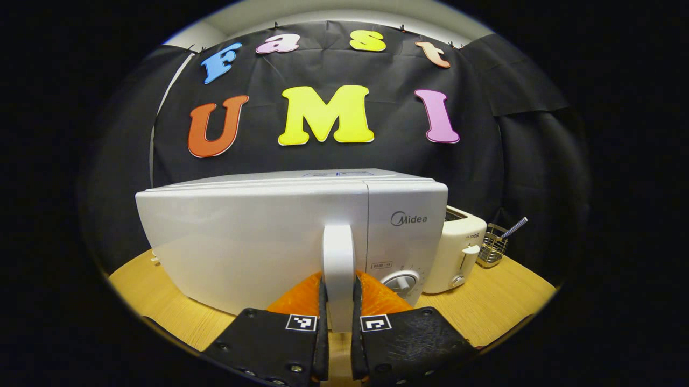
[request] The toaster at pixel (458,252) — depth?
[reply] roughly 20.5 centimetres
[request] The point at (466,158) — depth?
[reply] roughly 55.6 centimetres
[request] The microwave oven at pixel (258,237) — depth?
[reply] roughly 12.0 centimetres
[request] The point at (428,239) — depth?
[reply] roughly 12.9 centimetres
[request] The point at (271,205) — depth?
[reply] roughly 11.6 centimetres
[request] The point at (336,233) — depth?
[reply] roughly 11.5 centimetres
